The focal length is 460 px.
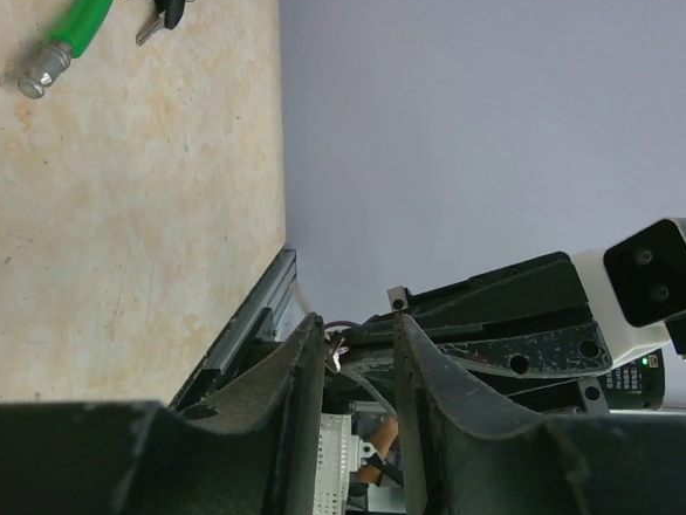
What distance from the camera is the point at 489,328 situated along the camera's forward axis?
193 mm

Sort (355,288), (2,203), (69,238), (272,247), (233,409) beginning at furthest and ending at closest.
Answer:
(355,288) > (272,247) > (69,238) > (2,203) > (233,409)

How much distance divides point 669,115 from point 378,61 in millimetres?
453

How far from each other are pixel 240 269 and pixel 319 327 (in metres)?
0.396

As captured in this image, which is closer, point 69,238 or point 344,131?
point 69,238

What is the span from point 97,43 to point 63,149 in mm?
65

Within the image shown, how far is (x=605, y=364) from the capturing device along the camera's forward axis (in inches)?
7.42

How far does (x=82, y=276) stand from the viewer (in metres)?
0.238

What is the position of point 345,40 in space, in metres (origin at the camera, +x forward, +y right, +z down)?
(0.697, 0.005, -0.330)

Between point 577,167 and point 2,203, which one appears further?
point 577,167

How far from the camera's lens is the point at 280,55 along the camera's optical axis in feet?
2.179

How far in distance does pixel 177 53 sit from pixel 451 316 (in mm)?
282

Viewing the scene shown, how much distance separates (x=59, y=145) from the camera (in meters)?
0.218

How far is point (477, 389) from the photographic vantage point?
0.085m

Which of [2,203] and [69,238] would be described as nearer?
[2,203]

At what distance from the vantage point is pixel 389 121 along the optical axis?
731mm

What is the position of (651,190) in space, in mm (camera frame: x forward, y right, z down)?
(720, 500, -109)

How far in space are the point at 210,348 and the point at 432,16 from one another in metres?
0.570

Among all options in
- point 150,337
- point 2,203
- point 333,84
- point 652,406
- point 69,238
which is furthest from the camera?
point 333,84

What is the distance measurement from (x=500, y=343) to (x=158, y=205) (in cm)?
24.2

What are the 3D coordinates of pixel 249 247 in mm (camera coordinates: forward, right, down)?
(541, -109, -11)

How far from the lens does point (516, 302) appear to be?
200 mm

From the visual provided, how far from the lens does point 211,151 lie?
412 mm
